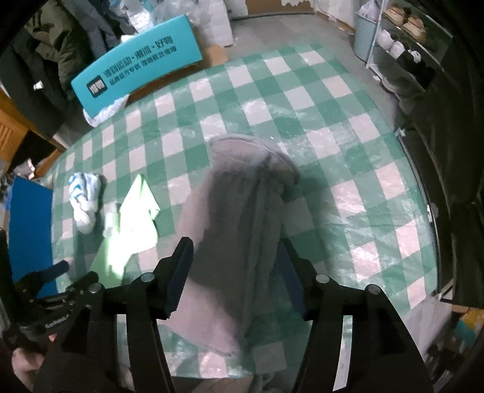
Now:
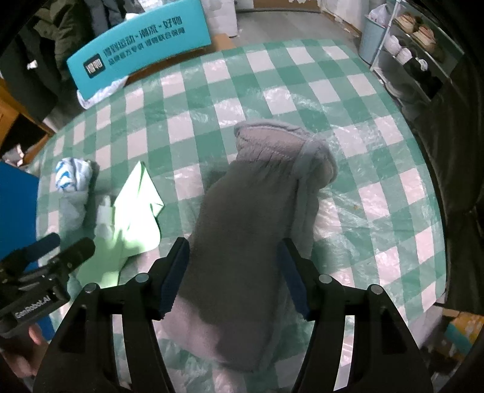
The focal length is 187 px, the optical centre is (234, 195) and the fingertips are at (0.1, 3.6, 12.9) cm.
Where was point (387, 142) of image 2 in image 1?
[362, 140]
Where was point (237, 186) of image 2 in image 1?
[208, 191]
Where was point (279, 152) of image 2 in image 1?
[241, 160]
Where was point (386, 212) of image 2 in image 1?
[361, 209]
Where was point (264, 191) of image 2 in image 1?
[232, 194]
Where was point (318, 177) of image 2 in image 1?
[278, 178]
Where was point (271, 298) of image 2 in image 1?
[241, 286]
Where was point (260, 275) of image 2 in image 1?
[230, 264]
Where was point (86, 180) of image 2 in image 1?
[95, 191]
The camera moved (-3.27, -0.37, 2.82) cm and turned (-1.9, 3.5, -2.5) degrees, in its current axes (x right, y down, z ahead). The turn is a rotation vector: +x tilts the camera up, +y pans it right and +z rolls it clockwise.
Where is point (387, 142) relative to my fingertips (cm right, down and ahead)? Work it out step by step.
Same point in image 1: (362, 140)
Lens distortion: too large to triangulate
Estimated depth ≈ 15.3 cm
Right of the camera ≈ 17.6 cm
Down from the camera ≈ -6.0 cm
Offset = (right, down, depth) - fingertips = (17.6, -6.0, 15.3) - (0.1, 3.6, 12.9) = (17.5, -9.6, 2.4) cm
If I closed now, would that point be between the fingertips? no
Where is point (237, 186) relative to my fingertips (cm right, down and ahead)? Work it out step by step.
Same point in image 1: (208, 191)
Lens distortion: small
Corrected for the turn = (208, 191) rotated by (1.9, -3.5, 2.5) degrees = (197, 183)
Shift in x = 197 - 237 = -40 px
Pixels from centre = 197 - 234 = -37 px
Depth = (focal length × move right - pixels from centre × move ahead) / shift = (187 × (-3.27) - (-37) × 2.82) / (-40) = (-611.49 - (-104.34)) / (-40) = -507.15 / (-40) = 12.7 cm
Right of the camera = (x - centre x) × depth / focal length = (237 - 234) × 12.7 / 187 = 0.2 cm
Down from the camera = (y - centre y) × depth / focal length = (186 - 195) × 12.7 / 187 = -0.6 cm
Offset = (right, down, depth) - fingertips = (0.2, -0.6, 12.7) - (0.1, 3.6, 12.9) = (0.1, -4.2, -0.2) cm
If I closed now, would that point be between the fingertips? no
